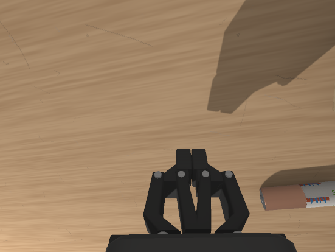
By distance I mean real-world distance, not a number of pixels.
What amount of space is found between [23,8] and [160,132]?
0.135 metres

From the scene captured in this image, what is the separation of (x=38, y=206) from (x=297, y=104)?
32.1cm

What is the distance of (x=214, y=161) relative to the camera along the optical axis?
0.181 m

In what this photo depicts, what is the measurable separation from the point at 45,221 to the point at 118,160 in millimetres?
176

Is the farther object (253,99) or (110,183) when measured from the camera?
(110,183)

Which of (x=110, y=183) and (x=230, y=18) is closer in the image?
(x=230, y=18)

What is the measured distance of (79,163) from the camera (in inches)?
8.12

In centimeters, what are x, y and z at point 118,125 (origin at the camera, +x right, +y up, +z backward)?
(-4.5, 0.1, -17.3)

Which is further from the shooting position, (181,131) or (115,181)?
(115,181)

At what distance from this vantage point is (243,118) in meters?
0.153

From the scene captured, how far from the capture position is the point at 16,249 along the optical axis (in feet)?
1.102

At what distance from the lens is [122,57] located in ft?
0.458

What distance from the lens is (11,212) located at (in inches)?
10.80

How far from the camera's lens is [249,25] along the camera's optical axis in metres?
0.117

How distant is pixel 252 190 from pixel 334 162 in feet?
0.257

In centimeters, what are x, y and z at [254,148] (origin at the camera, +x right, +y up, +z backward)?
(8.0, -2.0, -16.7)

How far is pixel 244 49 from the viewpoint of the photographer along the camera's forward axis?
0.410 ft
